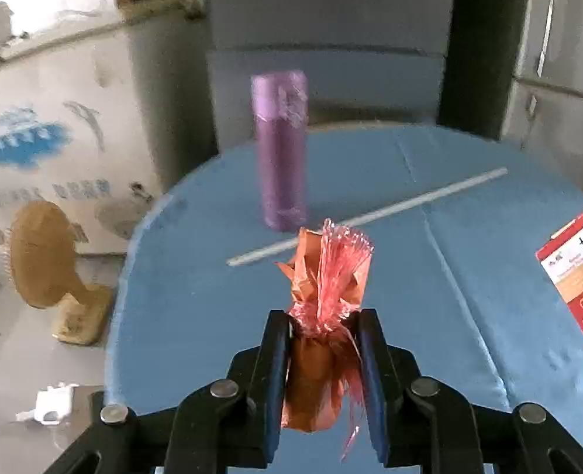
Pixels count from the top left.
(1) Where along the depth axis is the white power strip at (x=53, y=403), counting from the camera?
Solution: 66.9 cm.
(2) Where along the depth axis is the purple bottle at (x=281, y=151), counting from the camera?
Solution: 43.4 cm.
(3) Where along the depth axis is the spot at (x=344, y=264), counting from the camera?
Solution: 13.0 cm.
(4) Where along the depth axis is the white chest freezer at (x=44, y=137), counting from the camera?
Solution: 93.2 cm.
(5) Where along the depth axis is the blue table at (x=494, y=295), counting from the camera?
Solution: 40.5 cm.
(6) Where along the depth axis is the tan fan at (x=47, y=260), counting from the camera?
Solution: 91.7 cm.
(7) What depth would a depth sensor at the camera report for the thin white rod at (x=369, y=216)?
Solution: 52.8 cm.
